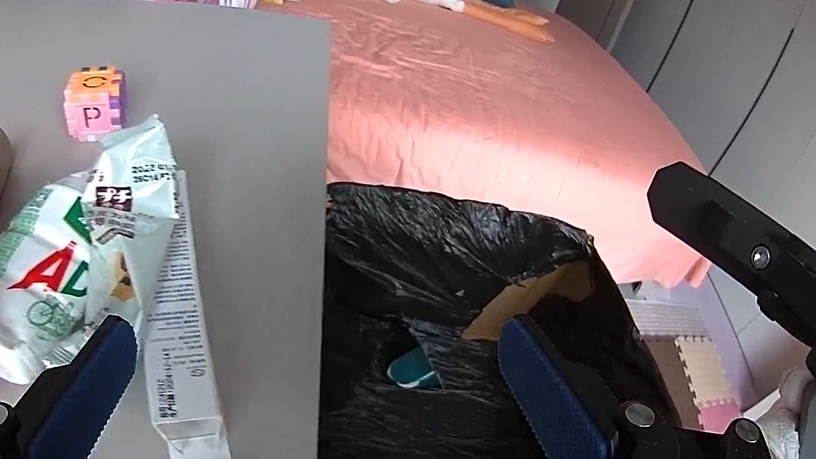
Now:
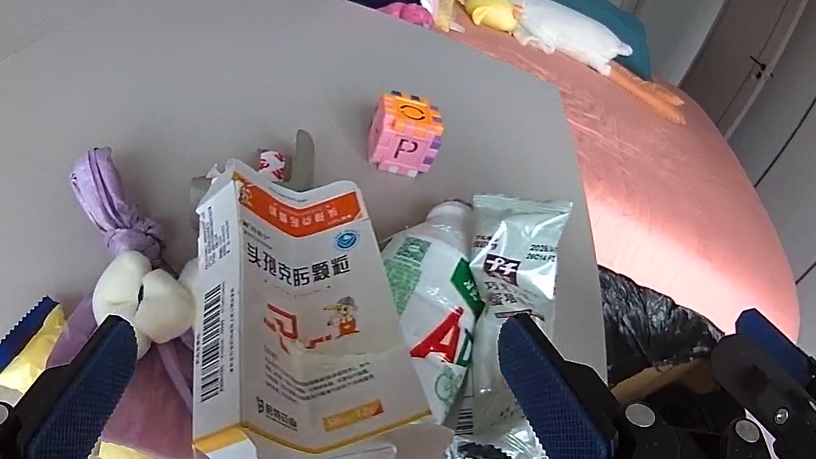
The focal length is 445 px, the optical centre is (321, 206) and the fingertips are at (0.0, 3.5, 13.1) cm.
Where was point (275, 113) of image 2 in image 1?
[8, 114]
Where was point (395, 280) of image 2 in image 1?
[19, 227]
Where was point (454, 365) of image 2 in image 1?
[59, 293]
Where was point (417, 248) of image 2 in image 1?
[42, 197]
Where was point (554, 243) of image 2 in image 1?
[166, 161]
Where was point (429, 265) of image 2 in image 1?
[47, 209]
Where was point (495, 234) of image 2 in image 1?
[100, 166]
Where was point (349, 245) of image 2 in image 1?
out of view
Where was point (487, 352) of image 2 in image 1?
[93, 279]
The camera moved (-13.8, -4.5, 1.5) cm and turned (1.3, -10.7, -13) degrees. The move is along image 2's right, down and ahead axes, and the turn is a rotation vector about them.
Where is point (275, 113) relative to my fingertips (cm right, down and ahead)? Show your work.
In image 1: (8, 114)
Lens distortion: too large to triangulate
Depth by eye ≈ 30.4 cm
Right of the camera = (x - centre x) · depth / focal length = (275 - 321) · 30.4 / 445 = -3.1 cm
Down from the camera = (y - centre y) · depth / focal length = (113 - 206) · 30.4 / 445 = -6.4 cm
From the fingertips = (right, down, depth) - fingertips = (-3.1, -6.4, 30.4) - (0.0, 3.5, 13.1) = (-3.1, -9.9, 17.3) cm
Between the fingers? no
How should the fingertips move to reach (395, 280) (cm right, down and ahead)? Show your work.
In image 1: (19, 227)
Lens distortion: too large to triangulate
Depth by eye ≈ 18.2 cm
Right of the camera = (x - centre x) · depth / focal length = (395 - 321) · 18.2 / 445 = 3.0 cm
Down from the camera = (y - centre y) · depth / focal length = (280 - 206) · 18.2 / 445 = 3.0 cm
From the fingertips = (right, down, depth) - fingertips = (3.0, 3.0, 18.2) - (0.0, 3.5, 13.1) = (3.0, -0.5, 5.1) cm
Between the fingers? no
